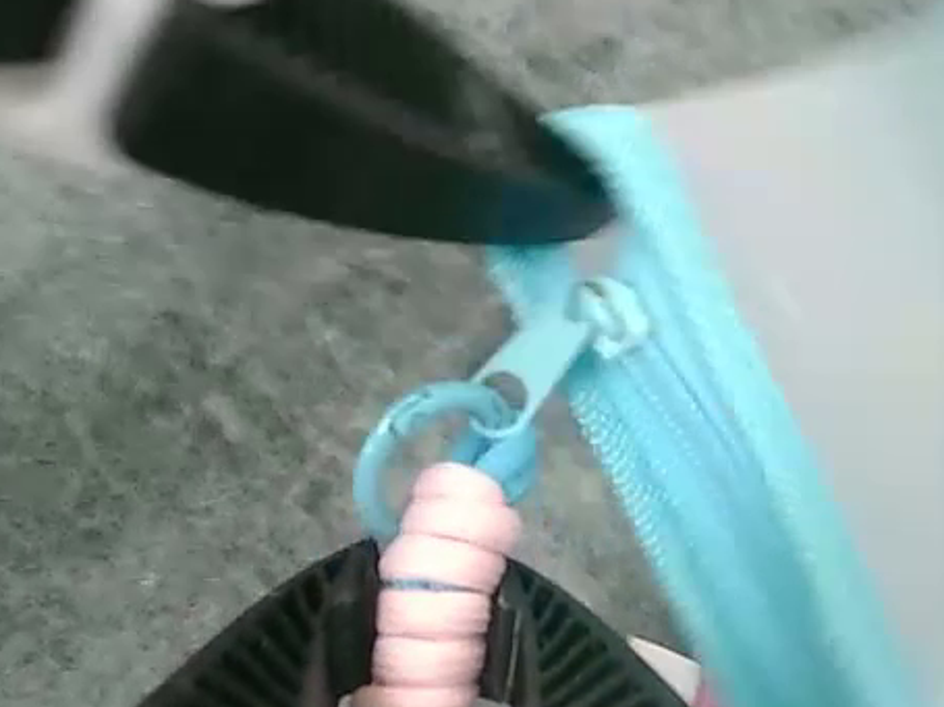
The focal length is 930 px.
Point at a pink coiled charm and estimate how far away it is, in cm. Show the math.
Location: (426, 614)
Edge pixels: (378, 608), (486, 632)
Size in the image = √((486 − 378)² + (632 − 608)²) = 111 px
True size ≈ 1.5 cm
Depth = focal length × true size ÷ size in the image = 930 × 1.5 ÷ 111 = 12.6 cm
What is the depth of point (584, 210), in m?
0.14
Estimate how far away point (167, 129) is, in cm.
10.0
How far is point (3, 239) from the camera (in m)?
0.23
